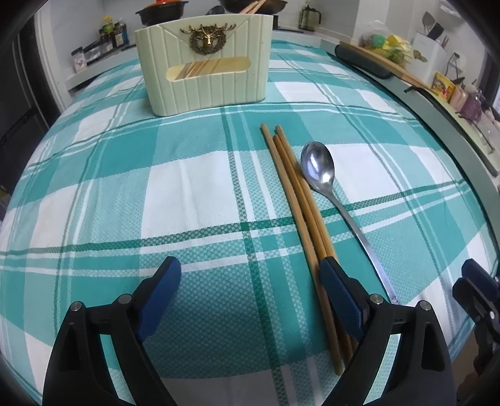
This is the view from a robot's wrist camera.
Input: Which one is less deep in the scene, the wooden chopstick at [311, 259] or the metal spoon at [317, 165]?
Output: the wooden chopstick
